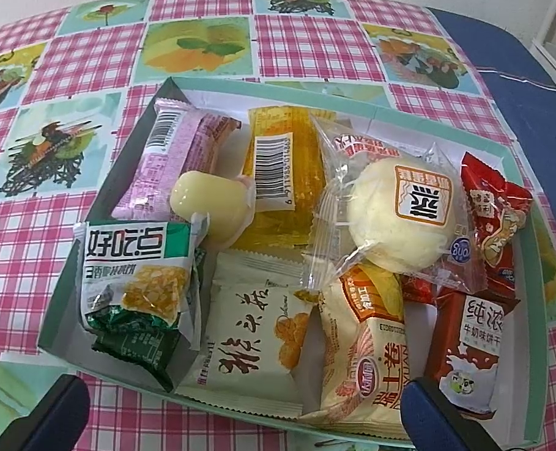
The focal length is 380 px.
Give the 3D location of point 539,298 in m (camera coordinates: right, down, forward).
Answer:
(0.178, 0.043, 0.205)

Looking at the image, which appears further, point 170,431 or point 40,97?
point 40,97

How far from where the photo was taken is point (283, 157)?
0.227 meters

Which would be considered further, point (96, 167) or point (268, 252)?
point (96, 167)

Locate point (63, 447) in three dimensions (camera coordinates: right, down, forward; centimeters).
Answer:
(-5.2, 5.3, 6.9)

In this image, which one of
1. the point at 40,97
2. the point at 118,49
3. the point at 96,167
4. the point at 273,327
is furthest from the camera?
the point at 118,49

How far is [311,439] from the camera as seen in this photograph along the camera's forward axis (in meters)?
0.178

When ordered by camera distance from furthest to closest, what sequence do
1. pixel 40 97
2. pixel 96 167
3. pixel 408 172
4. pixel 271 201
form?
1. pixel 40 97
2. pixel 96 167
3. pixel 271 201
4. pixel 408 172

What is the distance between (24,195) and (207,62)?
0.210 metres

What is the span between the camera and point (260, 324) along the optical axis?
190 millimetres

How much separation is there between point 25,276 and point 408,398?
0.246m

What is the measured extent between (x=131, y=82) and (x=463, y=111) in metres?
0.327

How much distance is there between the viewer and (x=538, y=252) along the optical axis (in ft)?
0.719

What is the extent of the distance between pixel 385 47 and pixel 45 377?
43.6 cm

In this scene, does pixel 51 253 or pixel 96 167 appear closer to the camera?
pixel 51 253

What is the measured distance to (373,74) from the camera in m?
0.351

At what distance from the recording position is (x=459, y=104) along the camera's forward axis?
1.131 ft

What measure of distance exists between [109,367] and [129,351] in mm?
24

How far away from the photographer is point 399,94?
0.340m

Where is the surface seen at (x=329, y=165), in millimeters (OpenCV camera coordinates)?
(25, -29, 181)

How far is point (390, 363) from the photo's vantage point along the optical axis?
16.1 centimetres

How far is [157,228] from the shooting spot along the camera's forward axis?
0.175m

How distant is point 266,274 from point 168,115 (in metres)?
0.128
